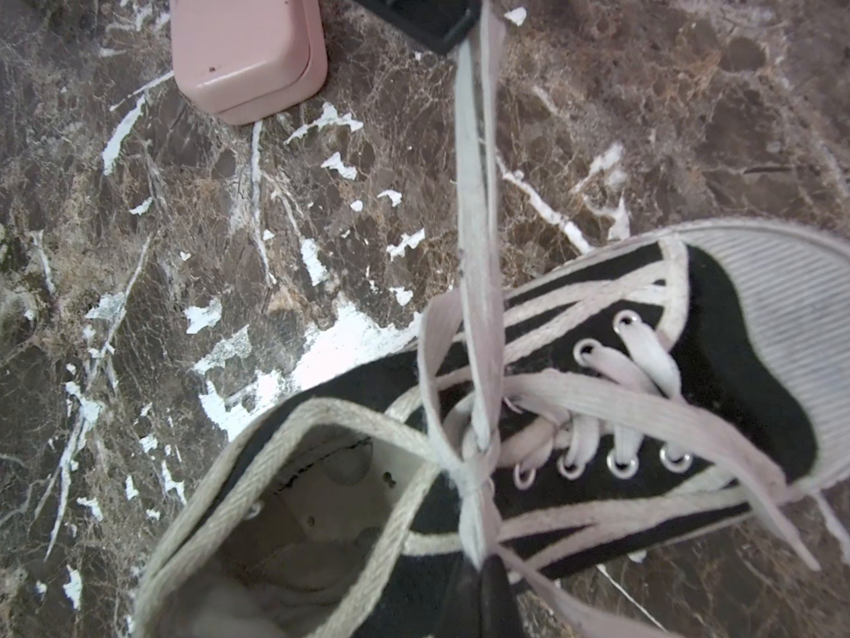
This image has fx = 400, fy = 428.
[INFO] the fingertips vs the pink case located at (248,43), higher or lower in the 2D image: lower
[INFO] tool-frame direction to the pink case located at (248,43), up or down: up
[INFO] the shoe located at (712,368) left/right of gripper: right
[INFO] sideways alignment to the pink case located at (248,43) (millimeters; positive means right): -107
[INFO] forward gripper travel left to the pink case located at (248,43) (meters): 0.170
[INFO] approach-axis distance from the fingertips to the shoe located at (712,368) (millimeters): 44
